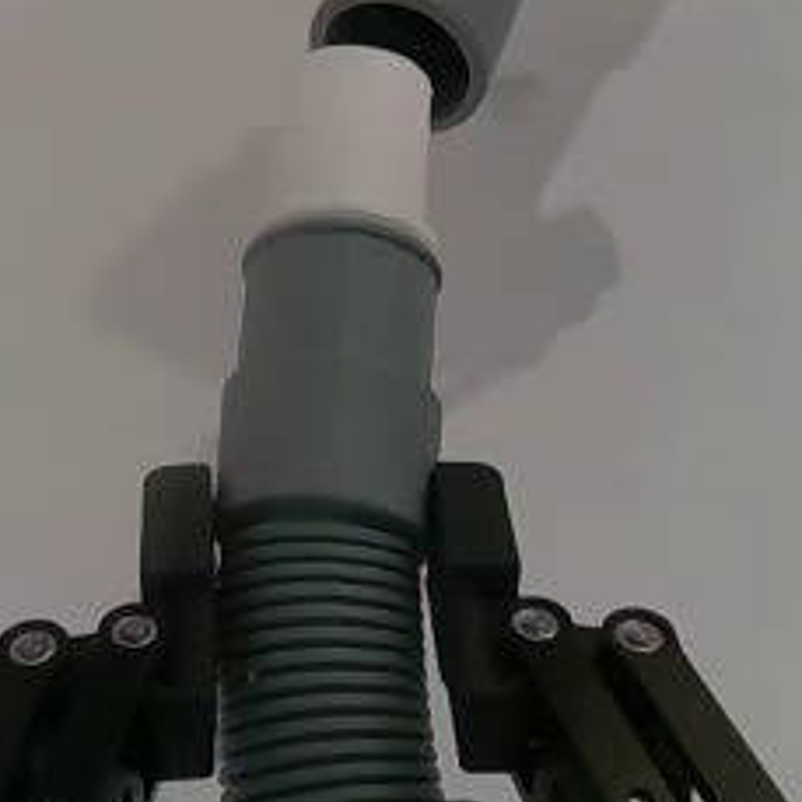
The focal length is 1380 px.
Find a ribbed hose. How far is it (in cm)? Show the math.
Position in the image: (327, 716)
Edges: (223, 662), (422, 657)
Apparent size = sqrt((422 - 223)**2 + (662 - 657)**2) = 199 px
Actual size ~ 2.2 cm
Depth = focal length * actual size / apparent size = 1380 * 2.2 / 199 = 15.3 cm
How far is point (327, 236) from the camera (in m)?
0.173
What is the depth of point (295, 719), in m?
0.144
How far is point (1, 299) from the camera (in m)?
0.349
